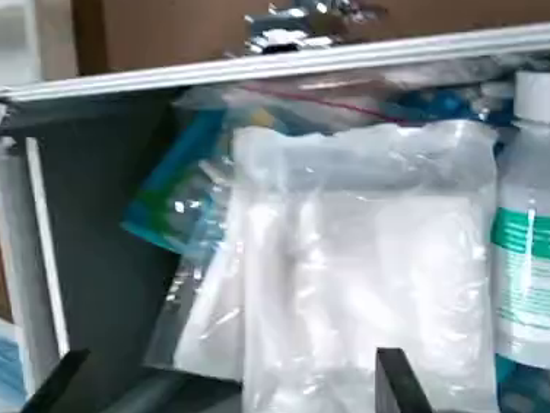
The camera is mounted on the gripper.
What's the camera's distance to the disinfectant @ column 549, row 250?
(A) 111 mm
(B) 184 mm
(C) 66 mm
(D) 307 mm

B

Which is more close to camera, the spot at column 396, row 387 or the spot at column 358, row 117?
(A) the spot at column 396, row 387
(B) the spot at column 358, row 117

A

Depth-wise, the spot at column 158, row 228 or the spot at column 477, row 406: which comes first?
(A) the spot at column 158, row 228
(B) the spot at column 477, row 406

B

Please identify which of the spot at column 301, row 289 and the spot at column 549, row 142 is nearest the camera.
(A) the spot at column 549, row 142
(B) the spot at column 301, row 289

A

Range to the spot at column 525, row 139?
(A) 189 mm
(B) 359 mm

A

